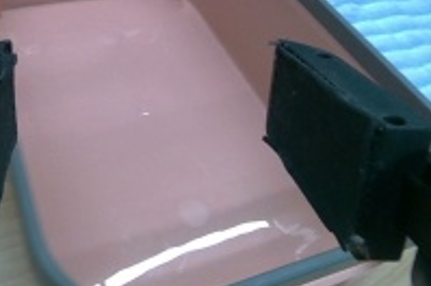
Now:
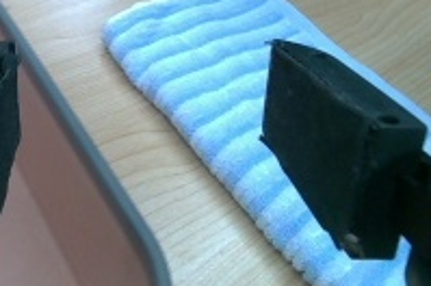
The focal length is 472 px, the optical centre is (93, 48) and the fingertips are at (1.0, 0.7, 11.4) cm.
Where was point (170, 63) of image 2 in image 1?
[373, 40]
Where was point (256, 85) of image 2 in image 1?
out of view
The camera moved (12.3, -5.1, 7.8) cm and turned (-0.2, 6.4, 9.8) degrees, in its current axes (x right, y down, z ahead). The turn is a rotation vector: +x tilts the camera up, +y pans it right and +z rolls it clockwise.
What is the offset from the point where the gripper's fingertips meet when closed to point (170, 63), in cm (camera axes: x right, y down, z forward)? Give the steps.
In image 1: (373, 40)
Lens distortion: small
With the camera's turn undone = (373, 40) rotated by (0.2, -6.4, -9.8) degrees = (301, -2)
Disparity in x = 301 - 170 = 131 px
Pixels from centre = 301 - 93 = 208 px
Depth = (focal length × move right - pixels from centre × move ahead) / disparity = (472 × 12.3 - 208 × 7.8) / 131 = (5805.6 - 1622.4) / 131 = 4183.2 / 131 = 31.9 cm
Right of the camera = (x - centre x) × depth / focal length = (170 - 93) × 31.9 / 472 = 5.2 cm
Down from the camera = (y - centre y) × depth / focal length = (63 - 48) × 31.9 / 472 = 1.0 cm
Offset = (right, down, depth) - fingertips = (5.2, 1.0, 31.9) - (1.0, 0.7, 11.4) = (4.2, 0.3, 20.5) cm
Is that point where the fingertips would close? no
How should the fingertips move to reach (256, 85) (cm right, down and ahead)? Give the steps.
In image 1: out of view, so can't triangulate
Estimated depth ≈ 30.3 cm
Right of the camera = (x - centre x) × depth / focal length = (256 - 93) × 30.3 / 472 = 10.5 cm
Down from the camera = (y - centre y) × depth / focal length = (85 - 48) × 30.3 / 472 = 2.4 cm
Offset = (right, down, depth) - fingertips = (10.5, 2.4, 30.3) - (1.0, 0.7, 11.4) = (9.5, 1.7, 18.9) cm
Is that point where the fingertips would close? no
